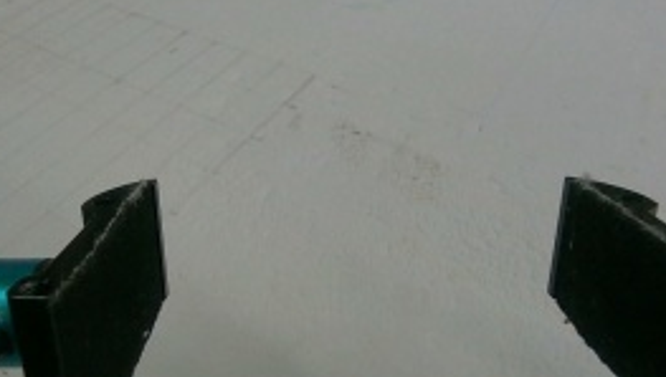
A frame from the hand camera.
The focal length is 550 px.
The camera is separated from the spot at (34, 352) by 6.3 cm.
The depth of the spot at (84, 36) is 27.5 cm.
The image puts the spot at (234, 325) at a depth of 16.3 cm.
From the viewpoint of this photo, the spot at (138, 148) is 21.6 cm away.
From the viewpoint of this photo, the spot at (31, 239) is 18.5 cm away.
